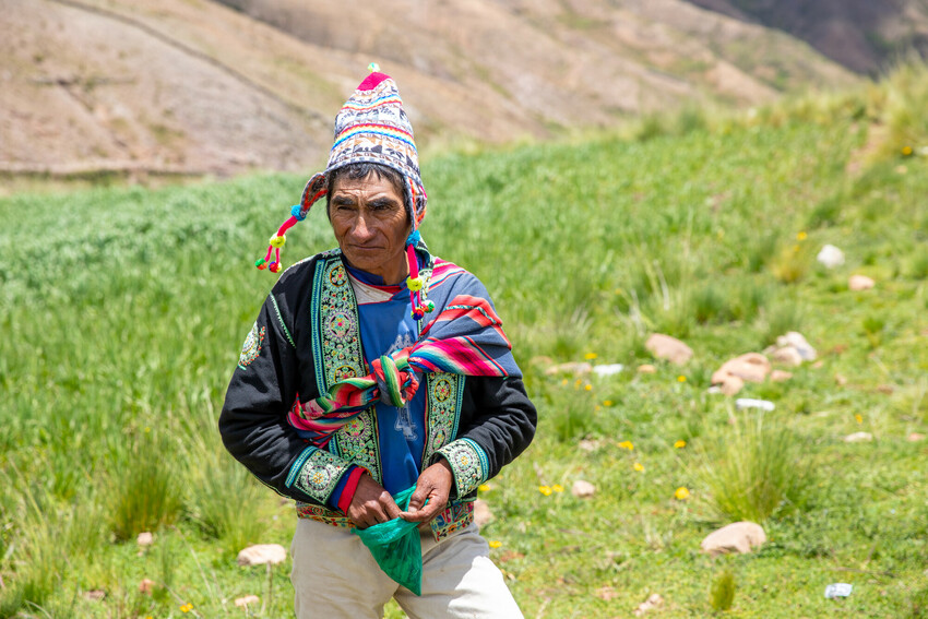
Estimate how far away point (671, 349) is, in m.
5.57
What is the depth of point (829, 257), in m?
7.04
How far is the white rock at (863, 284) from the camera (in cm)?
642.2
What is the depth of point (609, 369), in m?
5.35
